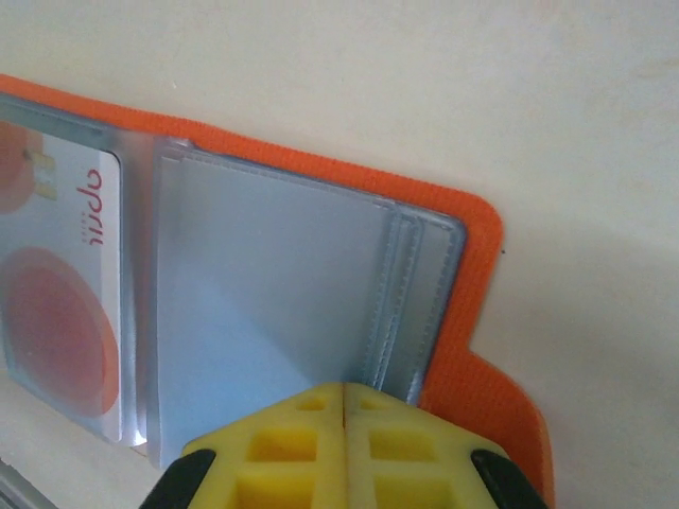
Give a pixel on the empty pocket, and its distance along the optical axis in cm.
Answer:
(266, 298), 9.3 cm

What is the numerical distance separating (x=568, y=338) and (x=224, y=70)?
8.8 cm

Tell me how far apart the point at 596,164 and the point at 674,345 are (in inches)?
1.27

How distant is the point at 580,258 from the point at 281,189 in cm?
5.7

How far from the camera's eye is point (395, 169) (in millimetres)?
80

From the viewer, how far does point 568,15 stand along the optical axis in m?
0.063

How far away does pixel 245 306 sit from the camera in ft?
0.315

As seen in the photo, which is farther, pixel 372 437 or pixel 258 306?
pixel 258 306

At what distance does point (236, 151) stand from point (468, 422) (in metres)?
0.076

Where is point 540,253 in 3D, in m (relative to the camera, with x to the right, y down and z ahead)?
(0.036, 0.000, 0.073)

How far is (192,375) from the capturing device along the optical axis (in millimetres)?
108

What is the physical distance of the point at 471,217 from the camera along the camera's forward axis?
0.076 meters

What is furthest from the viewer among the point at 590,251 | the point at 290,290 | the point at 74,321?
the point at 74,321

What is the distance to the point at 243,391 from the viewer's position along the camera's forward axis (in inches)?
4.05

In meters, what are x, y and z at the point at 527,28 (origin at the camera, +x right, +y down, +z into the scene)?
(0.030, -0.036, 0.065)

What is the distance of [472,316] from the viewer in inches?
3.14

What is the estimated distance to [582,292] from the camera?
7.1 centimetres

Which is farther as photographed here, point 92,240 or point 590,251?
point 92,240
